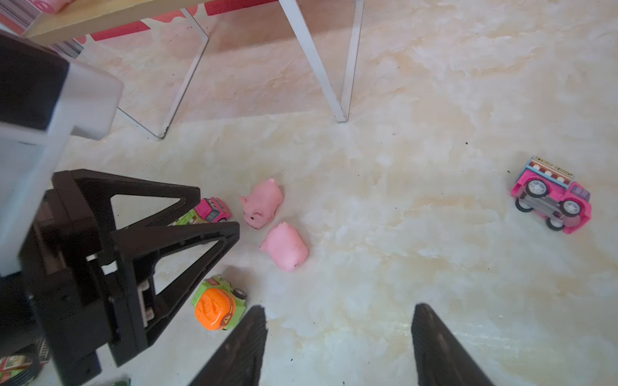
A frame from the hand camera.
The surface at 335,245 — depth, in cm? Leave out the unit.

25.2

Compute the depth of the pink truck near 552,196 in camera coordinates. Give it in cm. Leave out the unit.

17.1

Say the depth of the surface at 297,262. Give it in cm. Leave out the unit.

23.7

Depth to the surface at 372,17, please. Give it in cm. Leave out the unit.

34.7

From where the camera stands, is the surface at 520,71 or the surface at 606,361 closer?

surface at 606,361

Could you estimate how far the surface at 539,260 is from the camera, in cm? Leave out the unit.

18.4

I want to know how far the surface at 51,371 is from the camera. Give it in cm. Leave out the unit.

32.4

